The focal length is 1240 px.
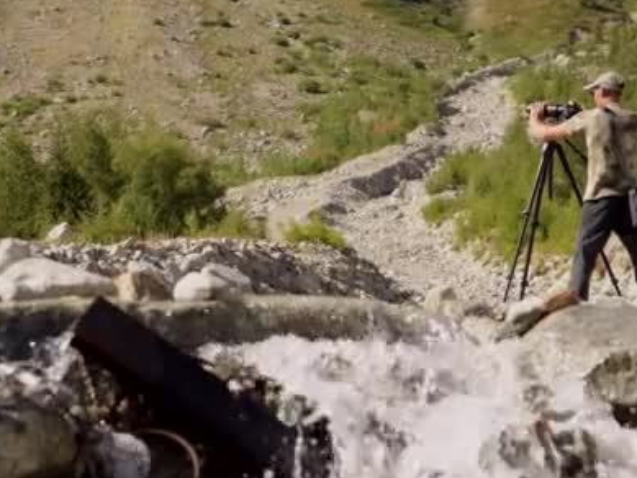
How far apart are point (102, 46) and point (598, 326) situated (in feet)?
116

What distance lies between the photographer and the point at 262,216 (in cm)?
2074

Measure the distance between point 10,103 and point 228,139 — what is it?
6.86m

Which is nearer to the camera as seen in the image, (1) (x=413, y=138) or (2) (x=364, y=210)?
(2) (x=364, y=210)

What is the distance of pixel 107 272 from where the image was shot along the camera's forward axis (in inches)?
324

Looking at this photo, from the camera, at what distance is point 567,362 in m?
6.28

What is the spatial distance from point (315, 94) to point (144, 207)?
70.1 feet

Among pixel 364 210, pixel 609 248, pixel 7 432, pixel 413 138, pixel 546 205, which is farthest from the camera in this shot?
pixel 413 138

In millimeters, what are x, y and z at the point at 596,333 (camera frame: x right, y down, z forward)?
(1453, 492, 6449)

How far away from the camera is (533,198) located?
27.1ft

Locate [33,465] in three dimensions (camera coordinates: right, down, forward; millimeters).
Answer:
(-1037, 826, 4500)

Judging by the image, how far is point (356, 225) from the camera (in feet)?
71.6

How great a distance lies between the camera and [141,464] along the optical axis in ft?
16.5

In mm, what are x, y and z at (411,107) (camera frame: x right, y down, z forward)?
(2532, -3576, 33536)

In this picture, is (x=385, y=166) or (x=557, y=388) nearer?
(x=557, y=388)

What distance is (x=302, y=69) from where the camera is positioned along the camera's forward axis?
3961 centimetres

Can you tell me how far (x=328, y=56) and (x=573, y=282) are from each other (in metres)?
34.8

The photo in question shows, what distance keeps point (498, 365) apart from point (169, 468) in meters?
2.02

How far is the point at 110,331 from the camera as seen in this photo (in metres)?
5.34

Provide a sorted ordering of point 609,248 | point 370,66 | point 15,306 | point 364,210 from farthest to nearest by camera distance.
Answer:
point 370,66, point 364,210, point 609,248, point 15,306

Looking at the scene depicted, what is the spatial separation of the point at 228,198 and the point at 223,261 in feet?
37.2

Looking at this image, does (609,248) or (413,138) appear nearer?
(609,248)

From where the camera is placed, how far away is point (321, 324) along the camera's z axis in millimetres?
6862
